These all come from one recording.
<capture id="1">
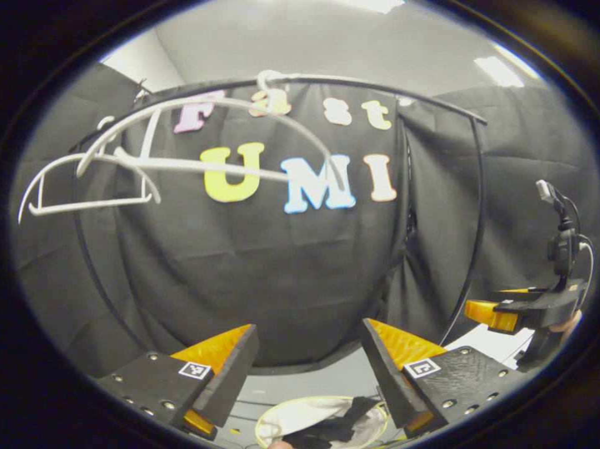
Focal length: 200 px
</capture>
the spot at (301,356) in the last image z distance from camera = 936mm
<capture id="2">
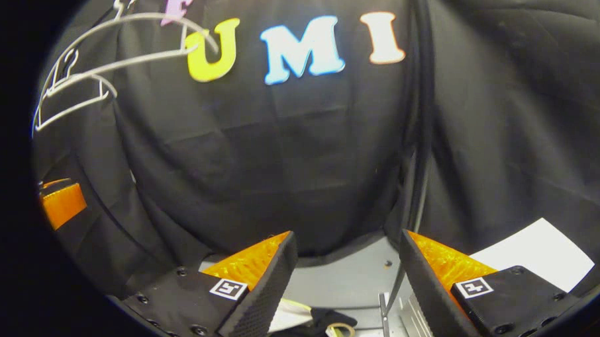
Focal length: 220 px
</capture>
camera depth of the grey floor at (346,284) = 930mm
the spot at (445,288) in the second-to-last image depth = 856mm
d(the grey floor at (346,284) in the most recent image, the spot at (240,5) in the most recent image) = 1647mm
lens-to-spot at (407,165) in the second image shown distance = 975mm
